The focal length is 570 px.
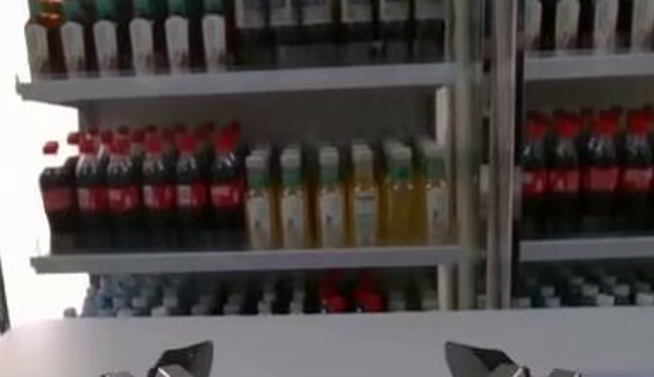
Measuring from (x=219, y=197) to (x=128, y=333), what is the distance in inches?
22.83

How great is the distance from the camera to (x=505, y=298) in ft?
3.469

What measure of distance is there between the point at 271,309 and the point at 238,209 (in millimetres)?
241

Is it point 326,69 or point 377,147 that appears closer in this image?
point 326,69

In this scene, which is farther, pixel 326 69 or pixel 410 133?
pixel 410 133

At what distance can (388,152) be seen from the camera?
1187 millimetres

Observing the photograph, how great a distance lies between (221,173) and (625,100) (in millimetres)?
1033

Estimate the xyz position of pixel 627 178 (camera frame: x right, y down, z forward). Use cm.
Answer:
(59.7, -1.9, 116.3)

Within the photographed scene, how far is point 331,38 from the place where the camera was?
45.71 inches

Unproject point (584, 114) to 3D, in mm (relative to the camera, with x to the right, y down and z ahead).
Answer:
(588, -168, 1341)

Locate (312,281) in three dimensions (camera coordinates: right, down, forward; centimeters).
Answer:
(-3.6, 22.2, 134.4)

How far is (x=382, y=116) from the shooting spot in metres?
1.474

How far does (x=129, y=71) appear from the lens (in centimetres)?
116.7

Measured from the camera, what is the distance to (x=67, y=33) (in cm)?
113.8

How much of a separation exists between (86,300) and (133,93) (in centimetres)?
53.4

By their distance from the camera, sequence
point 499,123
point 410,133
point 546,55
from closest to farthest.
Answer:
point 499,123, point 546,55, point 410,133

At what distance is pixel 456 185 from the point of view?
3.789 feet

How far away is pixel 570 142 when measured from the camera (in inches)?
45.80

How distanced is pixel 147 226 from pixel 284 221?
0.291m

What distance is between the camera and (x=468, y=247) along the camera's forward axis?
1.129 m

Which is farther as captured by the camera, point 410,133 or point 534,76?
point 410,133

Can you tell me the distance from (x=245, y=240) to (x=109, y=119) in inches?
22.88

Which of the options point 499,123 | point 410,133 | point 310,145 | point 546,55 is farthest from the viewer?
point 410,133
